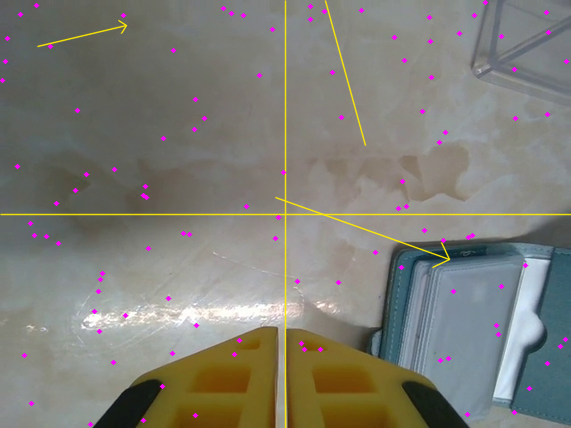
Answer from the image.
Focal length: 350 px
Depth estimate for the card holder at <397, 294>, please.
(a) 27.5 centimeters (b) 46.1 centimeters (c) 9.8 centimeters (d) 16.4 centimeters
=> (d) 16.4 centimeters
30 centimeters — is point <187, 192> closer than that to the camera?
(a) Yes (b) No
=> (a) Yes
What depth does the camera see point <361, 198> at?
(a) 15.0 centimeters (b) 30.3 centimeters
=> (a) 15.0 centimeters
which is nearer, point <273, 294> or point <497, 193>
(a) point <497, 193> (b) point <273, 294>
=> (b) point <273, 294>
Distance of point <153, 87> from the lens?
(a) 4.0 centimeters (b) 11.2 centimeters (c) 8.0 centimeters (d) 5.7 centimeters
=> (b) 11.2 centimeters
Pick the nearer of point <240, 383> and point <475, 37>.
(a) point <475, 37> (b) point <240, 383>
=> (b) point <240, 383>
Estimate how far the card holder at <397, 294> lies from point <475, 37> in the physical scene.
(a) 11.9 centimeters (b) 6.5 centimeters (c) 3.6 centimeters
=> (a) 11.9 centimeters
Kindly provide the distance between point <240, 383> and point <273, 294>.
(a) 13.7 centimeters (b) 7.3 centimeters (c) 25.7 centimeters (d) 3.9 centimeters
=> (b) 7.3 centimeters
